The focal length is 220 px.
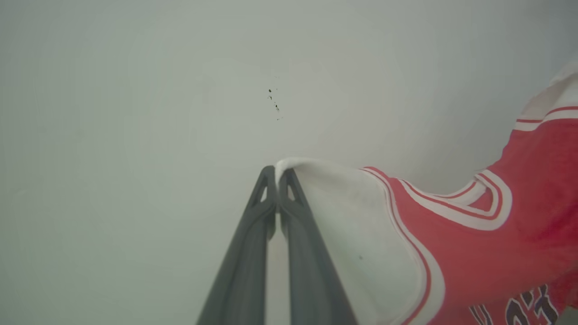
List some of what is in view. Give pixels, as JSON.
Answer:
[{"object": "shirt", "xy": [474, 252]}, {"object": "wall", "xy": [136, 112]}]

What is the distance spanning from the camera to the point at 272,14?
1.118ft
